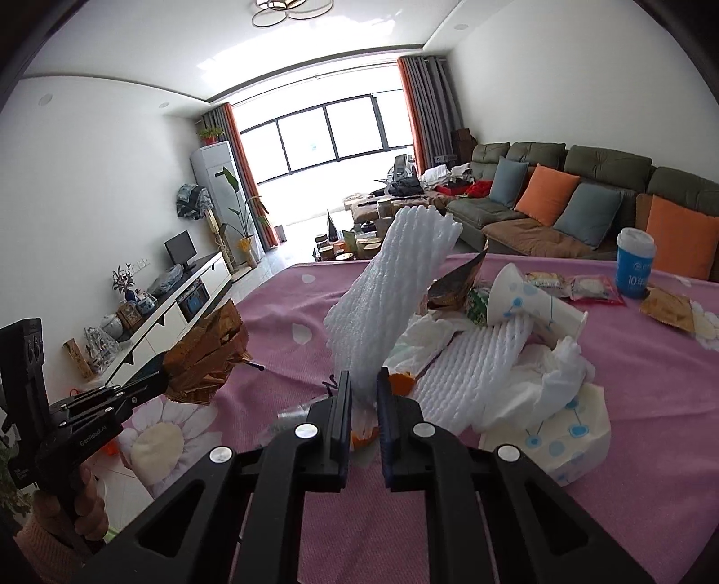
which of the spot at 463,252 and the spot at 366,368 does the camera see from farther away spot at 463,252
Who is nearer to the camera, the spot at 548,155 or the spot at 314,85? spot at 548,155
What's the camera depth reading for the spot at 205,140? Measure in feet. 8.5
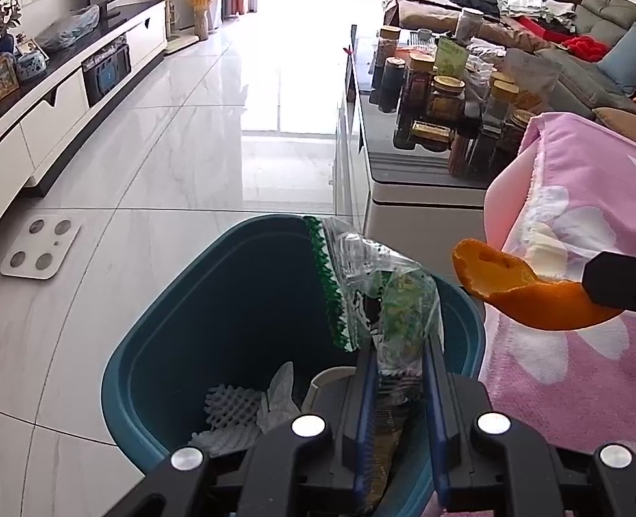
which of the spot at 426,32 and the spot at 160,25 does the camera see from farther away spot at 160,25
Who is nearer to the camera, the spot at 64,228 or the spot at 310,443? spot at 310,443
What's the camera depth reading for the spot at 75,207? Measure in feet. 4.2
